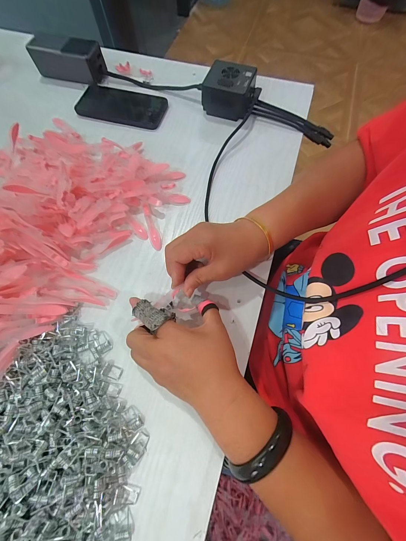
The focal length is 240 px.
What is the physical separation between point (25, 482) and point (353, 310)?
32.8cm

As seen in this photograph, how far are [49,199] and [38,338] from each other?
0.187 meters

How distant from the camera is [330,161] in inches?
11.90

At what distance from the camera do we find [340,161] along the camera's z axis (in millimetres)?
296

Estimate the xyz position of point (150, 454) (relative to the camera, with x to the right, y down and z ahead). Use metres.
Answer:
(-0.054, 0.191, 0.249)

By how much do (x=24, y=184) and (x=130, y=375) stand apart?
1.072 ft

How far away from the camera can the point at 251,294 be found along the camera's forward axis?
30.8 centimetres

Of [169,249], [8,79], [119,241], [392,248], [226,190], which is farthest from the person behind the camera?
[8,79]

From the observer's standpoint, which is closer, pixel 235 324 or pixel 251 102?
pixel 235 324

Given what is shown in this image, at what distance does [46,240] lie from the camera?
30.8 cm

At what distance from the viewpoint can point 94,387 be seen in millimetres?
265

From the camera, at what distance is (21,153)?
38.0 cm

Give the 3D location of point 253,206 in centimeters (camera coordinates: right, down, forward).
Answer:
(7.7, -9.8, 36.7)

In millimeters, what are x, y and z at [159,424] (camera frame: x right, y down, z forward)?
(-47, 166, 259)

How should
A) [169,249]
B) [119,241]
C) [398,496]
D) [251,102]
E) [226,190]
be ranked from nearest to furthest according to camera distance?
[398,496], [169,249], [119,241], [226,190], [251,102]

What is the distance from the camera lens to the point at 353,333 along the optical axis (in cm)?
20.0

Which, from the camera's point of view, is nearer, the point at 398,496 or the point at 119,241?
the point at 398,496

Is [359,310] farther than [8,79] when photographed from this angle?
No

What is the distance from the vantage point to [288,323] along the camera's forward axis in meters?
0.306

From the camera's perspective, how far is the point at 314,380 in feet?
0.681

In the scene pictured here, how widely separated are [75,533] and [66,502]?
0.096 feet

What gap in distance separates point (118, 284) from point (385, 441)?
0.972ft

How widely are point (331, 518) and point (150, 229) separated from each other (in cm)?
34.4
